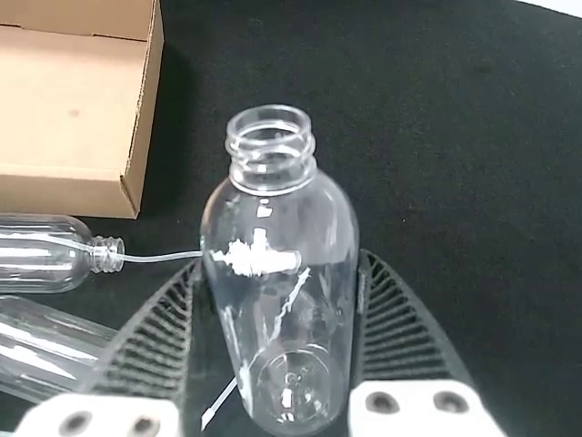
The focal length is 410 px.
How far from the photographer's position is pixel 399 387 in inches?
3.20

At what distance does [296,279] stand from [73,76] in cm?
27.7

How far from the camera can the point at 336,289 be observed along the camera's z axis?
11.9cm

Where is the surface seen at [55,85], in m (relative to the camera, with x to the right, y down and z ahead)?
(-0.167, -0.093, 0.300)

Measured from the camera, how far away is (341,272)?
4.66 inches

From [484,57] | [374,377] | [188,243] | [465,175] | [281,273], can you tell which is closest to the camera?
[374,377]

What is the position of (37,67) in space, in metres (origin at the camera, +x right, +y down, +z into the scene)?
(-0.183, -0.108, 0.305)

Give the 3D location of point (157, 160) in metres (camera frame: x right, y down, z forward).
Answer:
(-0.087, -0.037, 0.282)

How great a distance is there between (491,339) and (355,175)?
0.449 ft

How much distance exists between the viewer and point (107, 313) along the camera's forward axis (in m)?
0.236

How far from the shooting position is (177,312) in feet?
0.349

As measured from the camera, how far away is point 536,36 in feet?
1.260

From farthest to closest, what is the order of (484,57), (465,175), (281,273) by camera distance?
(484,57) → (465,175) → (281,273)

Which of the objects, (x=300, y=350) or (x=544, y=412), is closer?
(x=300, y=350)

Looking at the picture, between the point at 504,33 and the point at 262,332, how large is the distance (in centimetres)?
38.9

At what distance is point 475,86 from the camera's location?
34.8cm

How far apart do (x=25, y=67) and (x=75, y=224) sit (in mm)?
150

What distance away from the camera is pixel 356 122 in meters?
0.317

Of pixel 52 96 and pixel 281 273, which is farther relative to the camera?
pixel 52 96

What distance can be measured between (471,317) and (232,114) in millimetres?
214

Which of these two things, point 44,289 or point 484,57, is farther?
point 484,57

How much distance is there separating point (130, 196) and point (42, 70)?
148 mm

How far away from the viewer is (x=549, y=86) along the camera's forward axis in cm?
35.8
